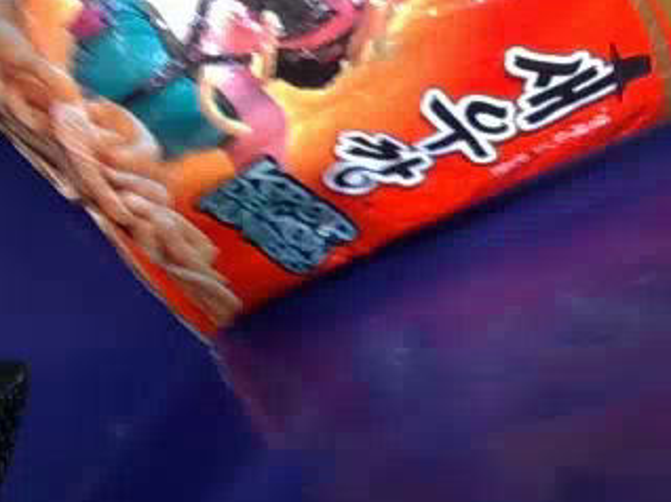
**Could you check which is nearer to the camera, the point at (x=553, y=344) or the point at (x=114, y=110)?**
The point at (x=553, y=344) is nearer the lens.

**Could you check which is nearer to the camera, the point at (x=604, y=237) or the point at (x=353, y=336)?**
The point at (x=604, y=237) is nearer the lens.

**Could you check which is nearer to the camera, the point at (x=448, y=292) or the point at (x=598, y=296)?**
The point at (x=598, y=296) is nearer the lens.

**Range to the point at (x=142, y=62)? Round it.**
It's about 23 centimetres away.

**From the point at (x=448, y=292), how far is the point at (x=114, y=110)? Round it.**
They're about 11 centimetres apart.

